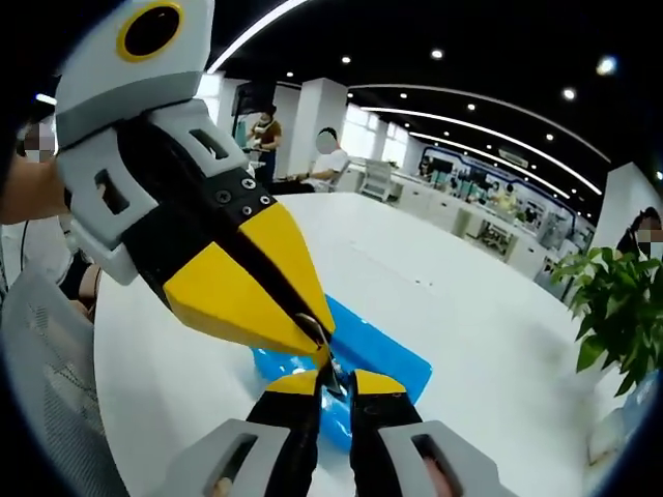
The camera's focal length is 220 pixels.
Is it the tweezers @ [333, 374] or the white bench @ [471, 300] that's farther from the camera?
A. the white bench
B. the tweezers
A. the white bench
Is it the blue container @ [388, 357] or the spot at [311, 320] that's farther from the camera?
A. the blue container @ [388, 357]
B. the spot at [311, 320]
A. the blue container @ [388, 357]
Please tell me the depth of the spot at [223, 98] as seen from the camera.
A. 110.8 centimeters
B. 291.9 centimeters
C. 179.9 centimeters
B. 291.9 centimeters
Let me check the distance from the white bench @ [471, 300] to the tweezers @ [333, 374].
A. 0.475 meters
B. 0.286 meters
A. 0.475 meters
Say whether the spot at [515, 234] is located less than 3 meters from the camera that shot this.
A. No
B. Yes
B. Yes
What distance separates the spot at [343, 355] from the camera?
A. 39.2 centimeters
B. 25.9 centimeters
B. 25.9 centimeters
